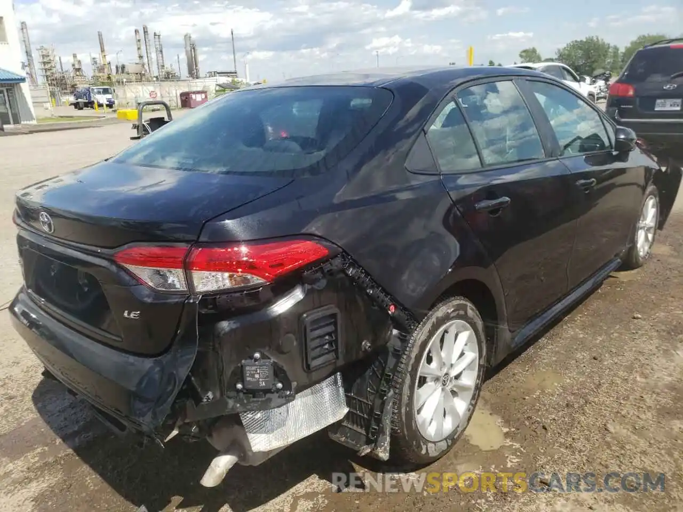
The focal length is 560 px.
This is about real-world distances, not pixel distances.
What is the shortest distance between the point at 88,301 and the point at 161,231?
0.55 meters

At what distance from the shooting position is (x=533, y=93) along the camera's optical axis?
3.35 m

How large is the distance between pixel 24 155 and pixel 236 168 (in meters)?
16.8

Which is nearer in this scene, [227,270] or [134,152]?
[227,270]

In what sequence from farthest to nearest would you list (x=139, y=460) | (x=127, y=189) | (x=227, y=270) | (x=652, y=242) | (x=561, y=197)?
(x=652, y=242)
(x=561, y=197)
(x=139, y=460)
(x=127, y=189)
(x=227, y=270)

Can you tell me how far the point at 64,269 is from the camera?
2.29 m

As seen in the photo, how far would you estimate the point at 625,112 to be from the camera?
9.30 m

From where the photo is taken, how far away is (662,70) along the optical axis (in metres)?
8.97

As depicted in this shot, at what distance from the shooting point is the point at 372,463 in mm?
2625

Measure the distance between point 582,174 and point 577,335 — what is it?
1123 millimetres

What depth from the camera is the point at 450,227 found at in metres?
2.44

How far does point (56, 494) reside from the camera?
2500 millimetres

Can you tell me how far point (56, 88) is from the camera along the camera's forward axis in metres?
75.3

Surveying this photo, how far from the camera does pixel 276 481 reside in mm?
2523

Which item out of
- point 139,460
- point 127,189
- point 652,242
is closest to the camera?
point 127,189

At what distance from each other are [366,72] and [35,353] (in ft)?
7.28

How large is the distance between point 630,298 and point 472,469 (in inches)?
102

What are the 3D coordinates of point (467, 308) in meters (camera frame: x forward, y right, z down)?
(2.58, 0.58, 0.24)

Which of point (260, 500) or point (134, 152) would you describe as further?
point (134, 152)

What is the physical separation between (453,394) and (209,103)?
216cm

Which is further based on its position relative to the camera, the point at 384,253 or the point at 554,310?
the point at 554,310

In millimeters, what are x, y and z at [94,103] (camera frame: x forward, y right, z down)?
(57625, -25268, -15598)

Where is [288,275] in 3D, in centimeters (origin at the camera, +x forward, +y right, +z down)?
(192, -18, 7)
